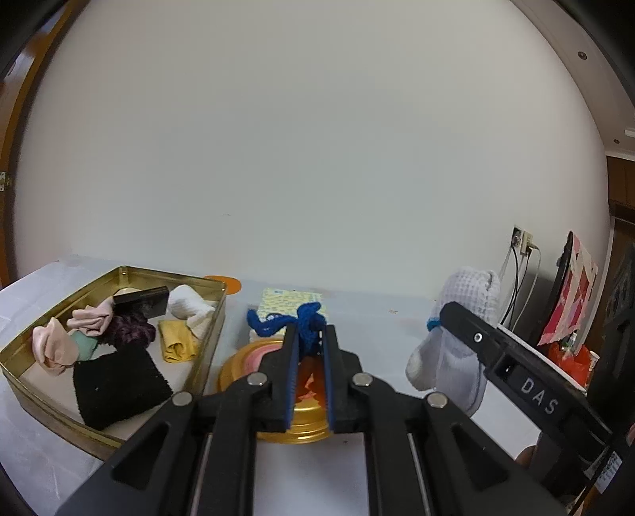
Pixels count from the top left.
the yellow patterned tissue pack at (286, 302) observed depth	32 cm.
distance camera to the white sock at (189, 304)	27 cm.
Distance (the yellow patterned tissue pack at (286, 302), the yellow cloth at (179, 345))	15 cm.
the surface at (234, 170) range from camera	45 cm.
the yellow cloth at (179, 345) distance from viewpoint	22 cm.
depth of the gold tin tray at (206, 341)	21 cm.
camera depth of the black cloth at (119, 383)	14 cm.
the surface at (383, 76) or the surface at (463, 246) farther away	The surface at (463, 246).
